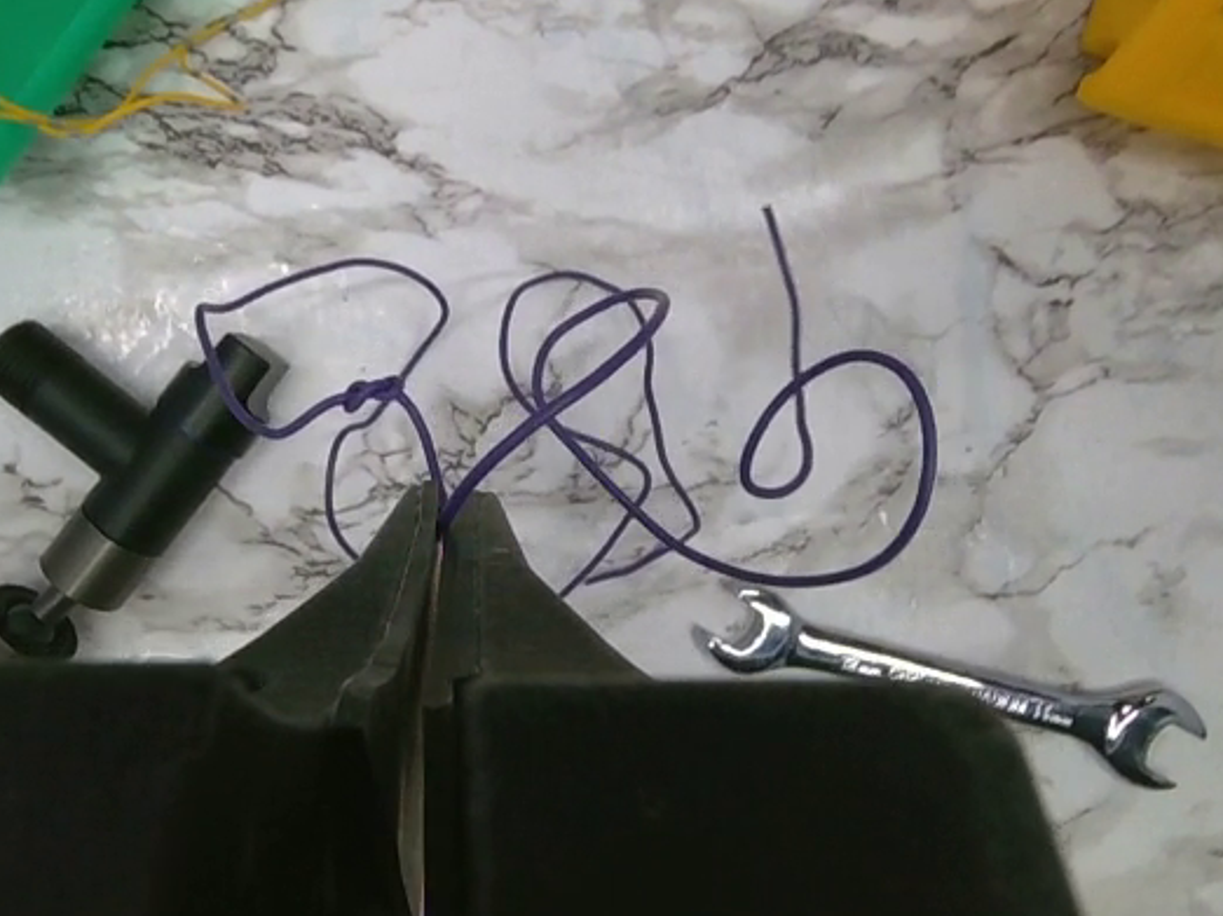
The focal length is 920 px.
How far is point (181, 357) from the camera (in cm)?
24.2
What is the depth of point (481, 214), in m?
0.25
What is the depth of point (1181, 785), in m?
0.27
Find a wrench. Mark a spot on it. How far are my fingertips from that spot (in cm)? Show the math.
Where the fingertips would meet: pixel (454, 513), depth ≈ 14.9 cm
Wrench: pixel (1121, 720), depth ≈ 26.1 cm
Forward = object depth - fingertip depth = 26.1 - 14.9 = 11.2 cm
Right of the fingertips ≈ 18.7 cm
Down from the fingertips ≈ 7.4 cm
Total distance = √(forward² + right² + down²) = √(11.2² + 18.7² + 7.4²) = 23.0 cm
